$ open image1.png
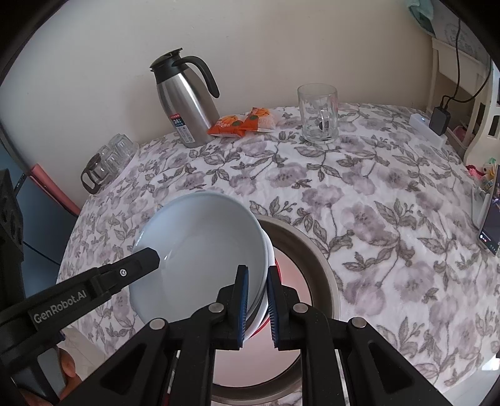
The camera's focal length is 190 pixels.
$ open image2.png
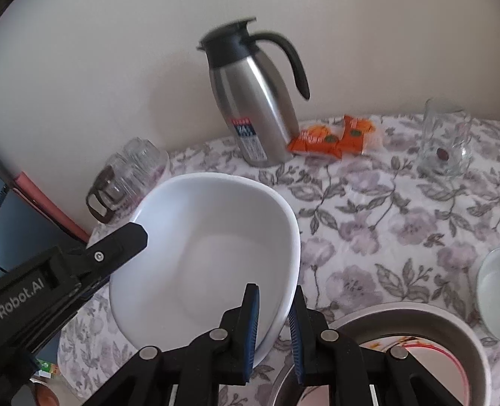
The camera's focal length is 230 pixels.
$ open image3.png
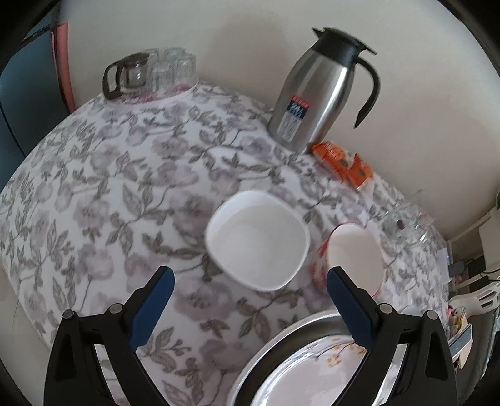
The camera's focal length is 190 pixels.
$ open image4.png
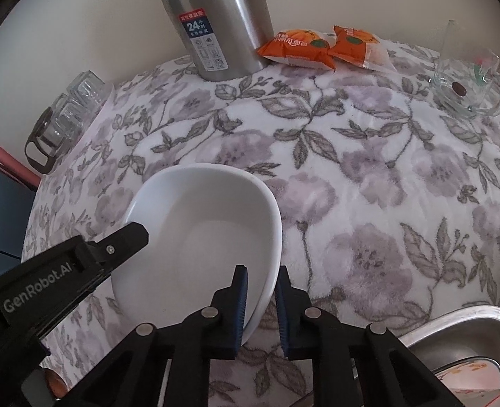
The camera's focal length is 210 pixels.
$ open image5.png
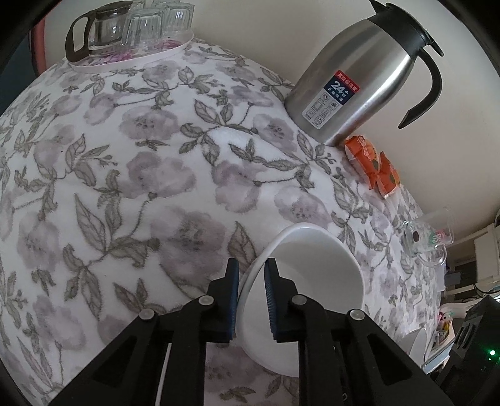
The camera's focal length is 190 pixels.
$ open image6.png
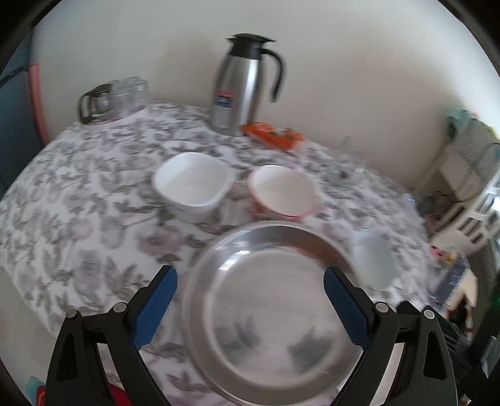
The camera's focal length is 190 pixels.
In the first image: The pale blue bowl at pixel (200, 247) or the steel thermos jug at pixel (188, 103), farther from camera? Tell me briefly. My answer is the steel thermos jug.
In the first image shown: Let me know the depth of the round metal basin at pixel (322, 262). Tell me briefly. That's 0.194 meters.
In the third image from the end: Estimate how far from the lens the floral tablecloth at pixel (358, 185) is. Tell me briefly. About 0.161 meters.
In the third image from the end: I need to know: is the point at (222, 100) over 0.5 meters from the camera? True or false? False.
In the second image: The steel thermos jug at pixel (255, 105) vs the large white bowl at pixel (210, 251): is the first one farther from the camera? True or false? True.
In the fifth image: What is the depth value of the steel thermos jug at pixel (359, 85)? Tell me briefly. 0.175 meters, roughly.
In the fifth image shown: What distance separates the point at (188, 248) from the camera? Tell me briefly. Depth: 0.158 meters.
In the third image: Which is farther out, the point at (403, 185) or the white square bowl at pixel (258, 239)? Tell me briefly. It would be the point at (403, 185).
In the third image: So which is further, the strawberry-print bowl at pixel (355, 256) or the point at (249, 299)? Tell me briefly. The strawberry-print bowl at pixel (355, 256) sits farther back.
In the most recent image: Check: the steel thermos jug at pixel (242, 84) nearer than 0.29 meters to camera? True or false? False.
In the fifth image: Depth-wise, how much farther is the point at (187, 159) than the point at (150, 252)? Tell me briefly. Just about 0.039 meters.
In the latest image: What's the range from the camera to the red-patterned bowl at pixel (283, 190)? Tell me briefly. Roughly 0.360 meters from the viewpoint.
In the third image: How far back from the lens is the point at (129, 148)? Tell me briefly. That's 0.291 meters.
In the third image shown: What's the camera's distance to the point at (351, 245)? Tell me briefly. Roughly 0.281 meters from the viewpoint.
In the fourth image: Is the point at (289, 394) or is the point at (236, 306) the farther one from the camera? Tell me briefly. The point at (289, 394) lies farther out.
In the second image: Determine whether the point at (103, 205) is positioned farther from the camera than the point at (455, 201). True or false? True.
